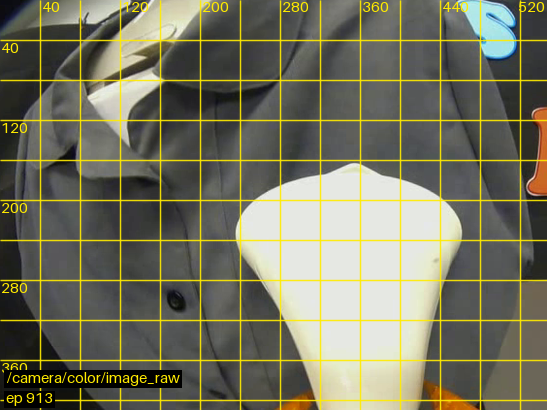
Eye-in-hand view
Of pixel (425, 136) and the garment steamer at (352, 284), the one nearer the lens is the garment steamer at (352, 284).
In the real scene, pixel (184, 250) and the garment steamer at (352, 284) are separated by 0.119 m, point to point.
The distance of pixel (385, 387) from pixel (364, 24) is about 0.208 m.
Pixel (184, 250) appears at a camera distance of 0.192 m.
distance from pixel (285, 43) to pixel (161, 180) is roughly 0.109 m
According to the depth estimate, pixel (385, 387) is 0.090 m from the camera.
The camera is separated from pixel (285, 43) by 0.155 m.
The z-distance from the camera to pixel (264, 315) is 0.187 m.
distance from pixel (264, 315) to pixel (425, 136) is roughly 0.153 m
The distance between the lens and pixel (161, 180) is 0.181 m.
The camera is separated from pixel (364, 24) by 0.153 m.
